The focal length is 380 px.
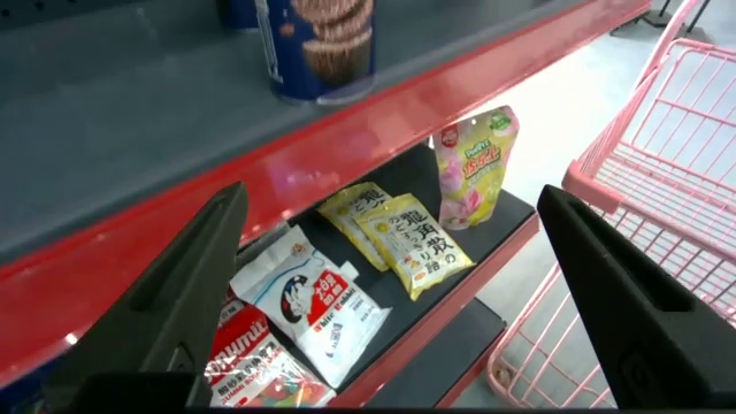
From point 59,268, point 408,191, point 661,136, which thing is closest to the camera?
point 59,268

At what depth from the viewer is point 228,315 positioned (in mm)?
536

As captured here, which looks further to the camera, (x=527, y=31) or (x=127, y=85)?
(x=527, y=31)

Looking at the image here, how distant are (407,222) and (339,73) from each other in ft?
1.590

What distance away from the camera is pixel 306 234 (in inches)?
26.99

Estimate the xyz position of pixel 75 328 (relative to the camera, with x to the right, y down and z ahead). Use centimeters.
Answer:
(-12.4, 4.7, 16.1)

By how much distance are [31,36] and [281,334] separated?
0.423 m

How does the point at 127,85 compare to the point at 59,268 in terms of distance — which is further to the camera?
the point at 127,85

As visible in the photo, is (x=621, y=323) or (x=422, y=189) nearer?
(x=621, y=323)

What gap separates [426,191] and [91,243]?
25.33 inches

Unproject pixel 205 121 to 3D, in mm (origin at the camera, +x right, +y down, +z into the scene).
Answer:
(-92, -52, 212)

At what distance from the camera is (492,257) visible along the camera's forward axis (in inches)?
26.17

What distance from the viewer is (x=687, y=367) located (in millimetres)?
71

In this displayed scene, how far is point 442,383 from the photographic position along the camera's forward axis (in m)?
0.868

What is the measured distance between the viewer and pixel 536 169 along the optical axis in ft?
5.585

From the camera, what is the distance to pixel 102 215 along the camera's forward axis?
0.532ft

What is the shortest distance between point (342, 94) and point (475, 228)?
20.99 inches

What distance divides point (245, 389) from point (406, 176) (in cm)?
49.1

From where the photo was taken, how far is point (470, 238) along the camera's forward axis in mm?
681

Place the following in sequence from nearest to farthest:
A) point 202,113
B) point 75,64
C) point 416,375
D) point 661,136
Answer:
1. point 202,113
2. point 75,64
3. point 416,375
4. point 661,136

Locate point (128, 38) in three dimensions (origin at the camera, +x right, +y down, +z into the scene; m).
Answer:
(-0.198, -0.145, 0.311)

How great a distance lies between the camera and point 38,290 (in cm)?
15.0

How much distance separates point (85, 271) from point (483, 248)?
23.67 inches
